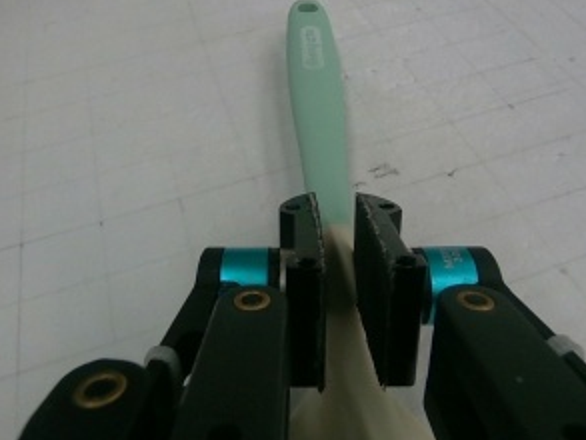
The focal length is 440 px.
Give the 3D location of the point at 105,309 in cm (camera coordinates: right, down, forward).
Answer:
(-5.1, 2.4, 11.7)

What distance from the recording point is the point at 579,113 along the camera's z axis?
5.98 inches

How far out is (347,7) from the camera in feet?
0.642

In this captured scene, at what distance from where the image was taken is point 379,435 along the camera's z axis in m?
0.080

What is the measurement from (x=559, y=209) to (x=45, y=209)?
15.8 centimetres

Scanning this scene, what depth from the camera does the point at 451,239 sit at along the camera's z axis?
0.125m

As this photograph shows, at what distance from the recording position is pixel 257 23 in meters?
0.191

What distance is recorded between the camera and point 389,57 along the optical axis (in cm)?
17.4

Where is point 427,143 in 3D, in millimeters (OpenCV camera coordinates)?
(45, -26, 146)

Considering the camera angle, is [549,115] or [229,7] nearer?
[549,115]

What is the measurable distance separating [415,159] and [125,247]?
9.5 centimetres

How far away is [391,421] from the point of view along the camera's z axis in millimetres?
81

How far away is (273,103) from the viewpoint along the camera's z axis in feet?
0.527

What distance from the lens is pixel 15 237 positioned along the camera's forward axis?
131 mm

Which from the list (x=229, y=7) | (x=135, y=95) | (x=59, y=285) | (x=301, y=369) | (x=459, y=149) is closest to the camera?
(x=301, y=369)

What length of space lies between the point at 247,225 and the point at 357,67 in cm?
8.4

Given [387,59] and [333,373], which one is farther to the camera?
[387,59]

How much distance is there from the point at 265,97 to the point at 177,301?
0.084 meters

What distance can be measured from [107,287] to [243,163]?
0.186 ft

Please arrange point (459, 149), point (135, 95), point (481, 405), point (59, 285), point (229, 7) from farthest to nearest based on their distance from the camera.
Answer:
1. point (229, 7)
2. point (135, 95)
3. point (459, 149)
4. point (59, 285)
5. point (481, 405)

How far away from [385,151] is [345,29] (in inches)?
2.84

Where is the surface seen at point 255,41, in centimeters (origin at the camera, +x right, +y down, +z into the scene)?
(-1.6, -7.6, 18.3)

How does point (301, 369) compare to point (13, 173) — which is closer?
point (301, 369)
